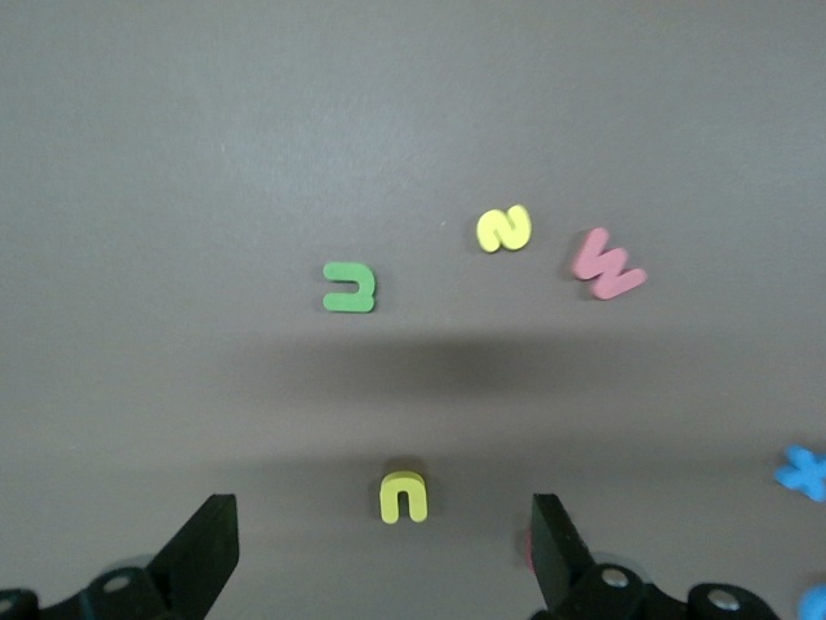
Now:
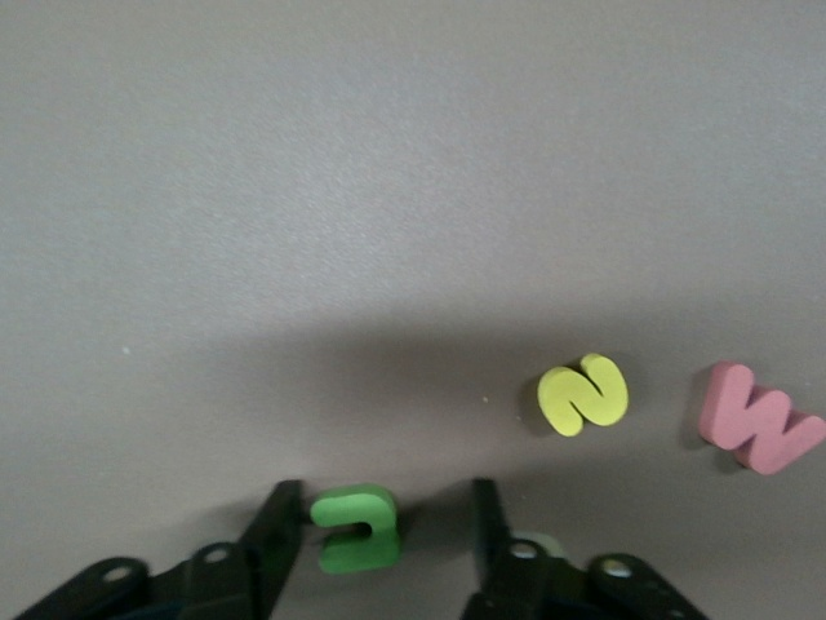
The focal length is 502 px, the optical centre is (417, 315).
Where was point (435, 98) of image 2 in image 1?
[447, 26]
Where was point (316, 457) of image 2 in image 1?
[333, 240]
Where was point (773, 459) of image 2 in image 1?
[610, 290]
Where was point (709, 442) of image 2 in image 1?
[574, 275]
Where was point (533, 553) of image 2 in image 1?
on the gripper
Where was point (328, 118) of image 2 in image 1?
[379, 25]
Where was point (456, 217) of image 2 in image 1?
[446, 105]
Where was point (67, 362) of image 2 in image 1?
[186, 149]
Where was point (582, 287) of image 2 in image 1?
[516, 164]
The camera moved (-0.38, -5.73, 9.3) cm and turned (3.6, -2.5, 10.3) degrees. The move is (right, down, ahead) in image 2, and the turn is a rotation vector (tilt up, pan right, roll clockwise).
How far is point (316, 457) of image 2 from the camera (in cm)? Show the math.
Match in image 1: (333, 240)
Lens distortion: small
Corrected for the turn = (333, 240) rotated by (-3.6, 2.5, -10.3) degrees = (347, 286)
Parallax in y = 286 - 457 = -171 px
Pixels from centre = 286 - 315 = -29 px
Depth = (focal length * move down - pixels from centre * move ahead) / parallax = (502 * (-5.73) - (-29) * 9.3) / (-171) = (-2876.46 - (-269.7)) / (-171) = -2606.76 / (-171) = 15.2 cm
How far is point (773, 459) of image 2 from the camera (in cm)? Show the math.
Match in image 1: (610, 290)
Lens distortion: small
Corrected for the turn = (610, 290) rotated by (-3.6, 2.5, -10.3) degrees = (630, 285)
Parallax in y = 285 - 459 = -174 px
Pixels from centre = 285 - 315 = -30 px
Depth = (focal length * move down - pixels from centre * move ahead) / parallax = (502 * (-5.73) - (-30) * 9.3) / (-174) = (-2876.46 - (-279)) / (-174) = -2597.46 / (-174) = 14.9 cm
